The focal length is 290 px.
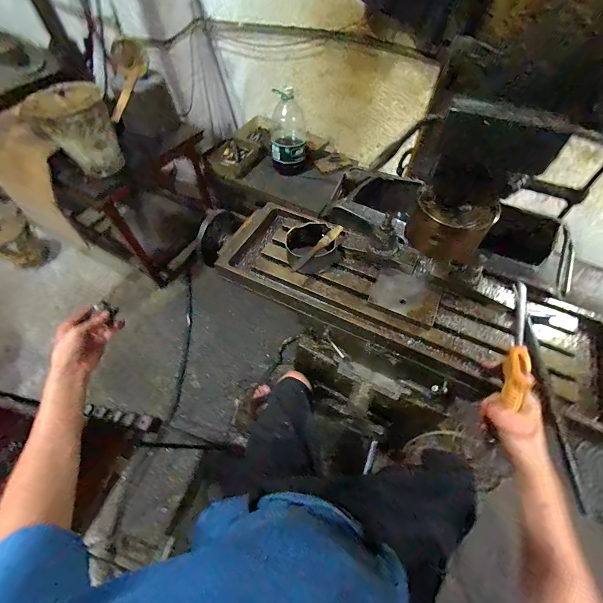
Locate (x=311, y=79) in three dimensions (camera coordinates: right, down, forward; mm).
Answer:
(56, -1199, 1561)

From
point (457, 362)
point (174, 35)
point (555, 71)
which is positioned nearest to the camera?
point (555, 71)

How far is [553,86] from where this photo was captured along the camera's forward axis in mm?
262

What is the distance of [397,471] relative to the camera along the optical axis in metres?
0.628

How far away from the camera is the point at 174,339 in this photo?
164.2 cm

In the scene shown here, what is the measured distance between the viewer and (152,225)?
1754mm

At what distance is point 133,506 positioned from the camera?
112.8cm

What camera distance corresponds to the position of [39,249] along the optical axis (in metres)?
1.698

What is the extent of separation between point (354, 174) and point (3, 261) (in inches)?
80.35

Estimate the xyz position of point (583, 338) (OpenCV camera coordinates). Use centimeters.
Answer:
(55.8, 7.2, 57.1)

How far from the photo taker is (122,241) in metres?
1.726

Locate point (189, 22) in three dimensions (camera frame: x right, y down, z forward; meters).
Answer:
(-0.606, -1.511, 1.563)

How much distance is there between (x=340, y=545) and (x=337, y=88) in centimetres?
188.2

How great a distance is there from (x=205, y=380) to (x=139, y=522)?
566mm

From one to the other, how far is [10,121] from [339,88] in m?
1.512

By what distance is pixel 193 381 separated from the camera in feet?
4.496

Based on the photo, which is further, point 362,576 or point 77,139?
point 77,139

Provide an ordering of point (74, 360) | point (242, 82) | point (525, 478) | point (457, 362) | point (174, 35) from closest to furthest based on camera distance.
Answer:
point (525, 478) → point (74, 360) → point (457, 362) → point (174, 35) → point (242, 82)

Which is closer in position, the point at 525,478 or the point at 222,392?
the point at 525,478

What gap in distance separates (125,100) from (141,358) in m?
1.215

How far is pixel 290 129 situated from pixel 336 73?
41.2 cm

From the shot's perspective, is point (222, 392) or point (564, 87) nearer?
point (564, 87)

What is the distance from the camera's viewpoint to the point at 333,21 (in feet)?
4.599
